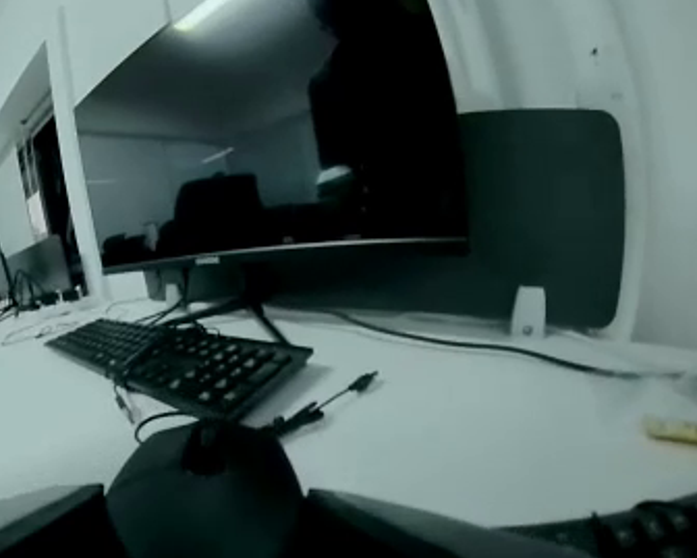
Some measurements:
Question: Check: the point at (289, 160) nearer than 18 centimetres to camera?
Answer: no

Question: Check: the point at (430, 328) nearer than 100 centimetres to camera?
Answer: yes

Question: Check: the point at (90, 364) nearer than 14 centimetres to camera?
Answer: no

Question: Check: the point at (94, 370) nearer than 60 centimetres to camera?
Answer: yes

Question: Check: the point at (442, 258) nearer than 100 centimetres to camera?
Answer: yes

